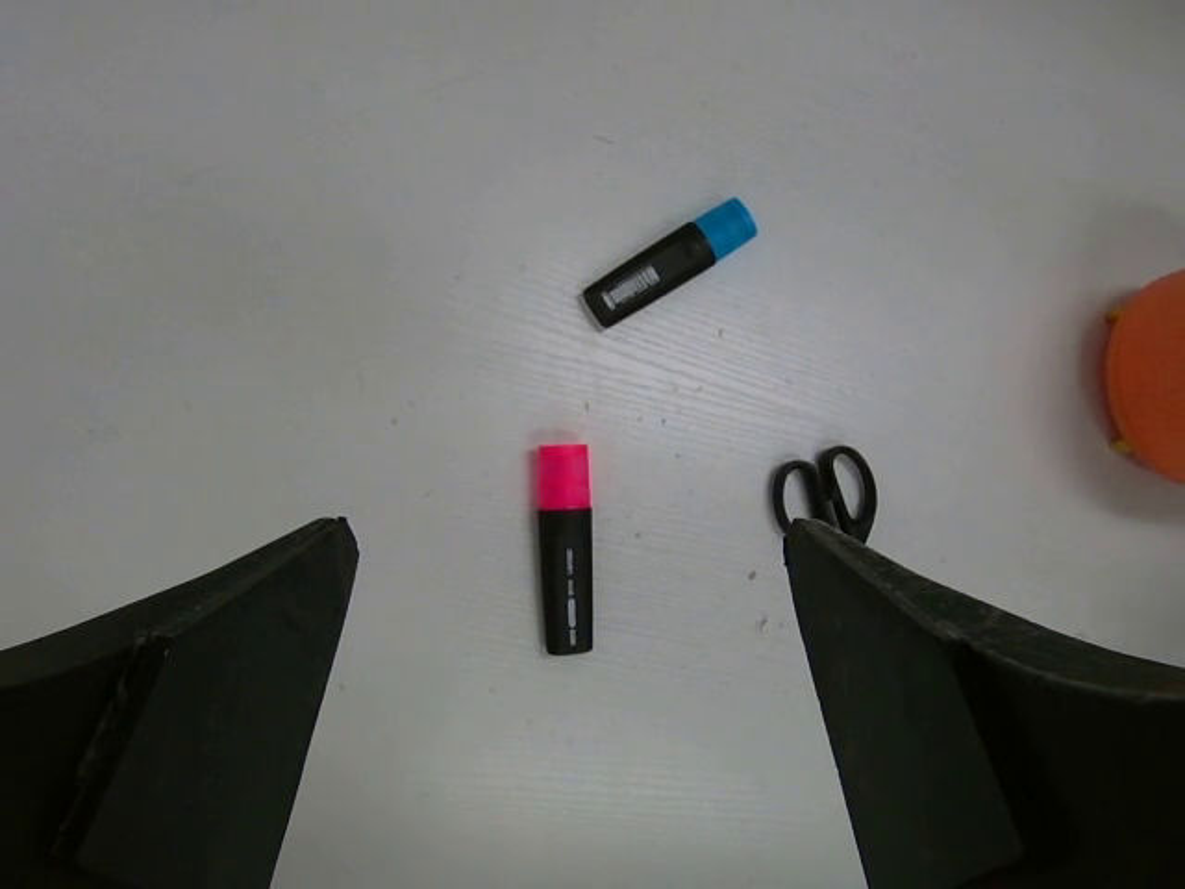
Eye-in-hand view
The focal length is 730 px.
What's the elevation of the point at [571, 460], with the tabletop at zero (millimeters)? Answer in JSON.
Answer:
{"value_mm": 16}
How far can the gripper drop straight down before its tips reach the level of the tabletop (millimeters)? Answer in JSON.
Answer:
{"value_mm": 217}
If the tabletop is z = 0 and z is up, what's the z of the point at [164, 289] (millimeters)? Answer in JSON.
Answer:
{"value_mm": 0}
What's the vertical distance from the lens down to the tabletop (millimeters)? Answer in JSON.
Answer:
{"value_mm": 363}
